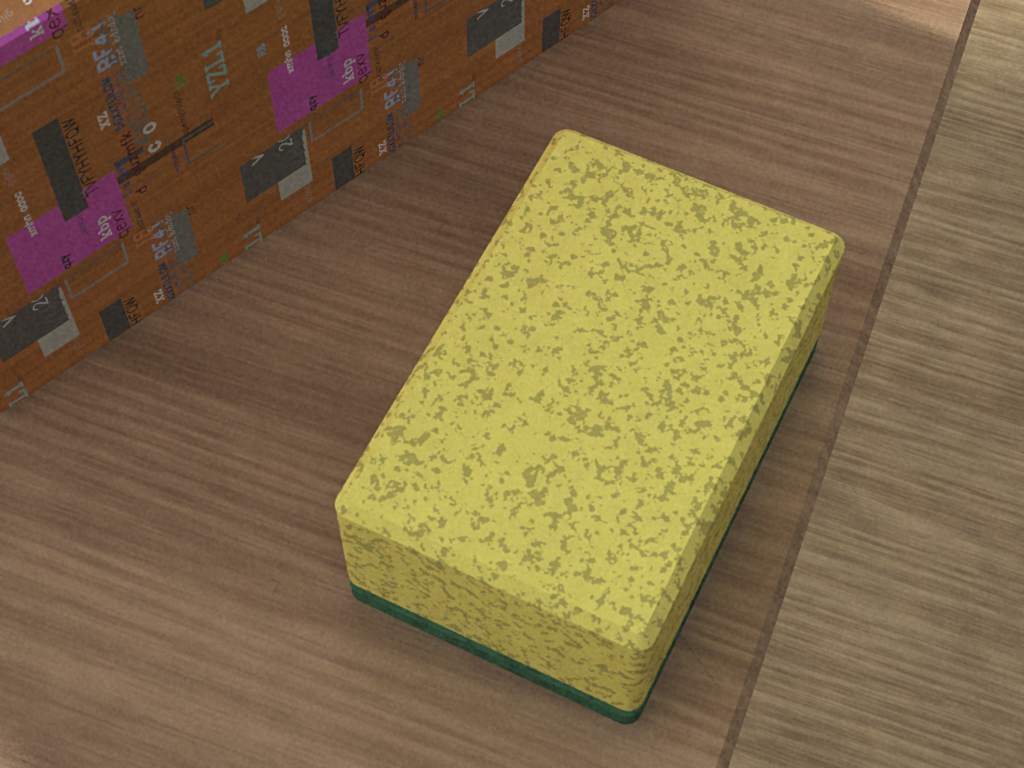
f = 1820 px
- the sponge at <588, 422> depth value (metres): 0.300
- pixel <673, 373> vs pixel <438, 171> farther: pixel <438, 171>
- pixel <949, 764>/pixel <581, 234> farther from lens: pixel <949, 764>
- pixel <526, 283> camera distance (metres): 0.314
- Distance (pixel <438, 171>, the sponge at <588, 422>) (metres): 0.091
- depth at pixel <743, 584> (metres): 0.327
